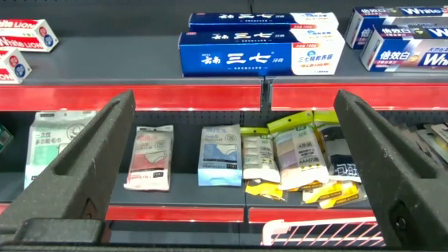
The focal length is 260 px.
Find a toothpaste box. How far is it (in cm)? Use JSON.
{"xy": [27, 35], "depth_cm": 43.6}
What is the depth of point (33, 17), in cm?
60.6
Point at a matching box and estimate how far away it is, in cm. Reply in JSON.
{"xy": [403, 49], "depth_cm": 37.1}
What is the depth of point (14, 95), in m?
0.405
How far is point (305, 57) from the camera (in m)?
0.365
